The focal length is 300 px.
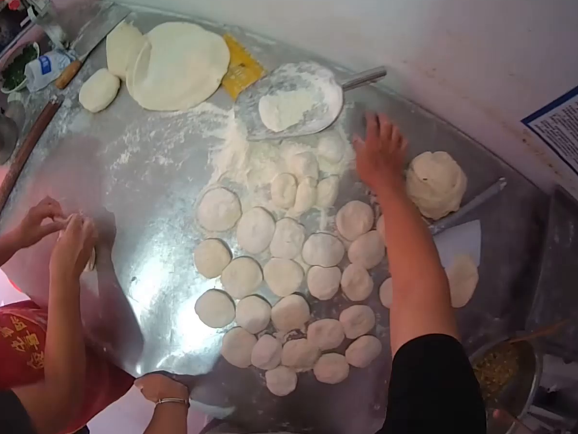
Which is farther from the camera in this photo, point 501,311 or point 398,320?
point 501,311

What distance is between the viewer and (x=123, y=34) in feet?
1.634

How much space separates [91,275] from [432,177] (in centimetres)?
71.0

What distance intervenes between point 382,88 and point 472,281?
0.461m

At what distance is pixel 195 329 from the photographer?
0.522 m

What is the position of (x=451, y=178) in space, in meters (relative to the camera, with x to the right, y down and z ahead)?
(0.325, -0.069, 0.529)

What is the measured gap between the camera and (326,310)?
552 millimetres

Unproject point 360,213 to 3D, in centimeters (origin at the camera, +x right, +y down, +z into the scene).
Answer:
(13.3, -0.4, 54.5)

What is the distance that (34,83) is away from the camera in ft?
1.503

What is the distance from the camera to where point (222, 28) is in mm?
566

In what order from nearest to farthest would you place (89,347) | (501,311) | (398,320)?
(398,320)
(89,347)
(501,311)

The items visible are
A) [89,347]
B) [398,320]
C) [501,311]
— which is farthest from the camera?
[501,311]

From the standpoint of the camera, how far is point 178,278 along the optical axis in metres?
0.530

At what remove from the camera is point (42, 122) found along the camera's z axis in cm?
49.7

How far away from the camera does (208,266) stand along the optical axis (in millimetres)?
527

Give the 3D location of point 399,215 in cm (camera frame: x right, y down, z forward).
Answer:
(17.4, 0.0, 44.8)

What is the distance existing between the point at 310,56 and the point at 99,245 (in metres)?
0.592

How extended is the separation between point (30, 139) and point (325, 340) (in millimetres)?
787

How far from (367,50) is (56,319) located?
752 millimetres

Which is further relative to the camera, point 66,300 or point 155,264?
point 155,264

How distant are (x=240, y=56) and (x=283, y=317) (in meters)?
0.526

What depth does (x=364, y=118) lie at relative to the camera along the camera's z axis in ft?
1.863
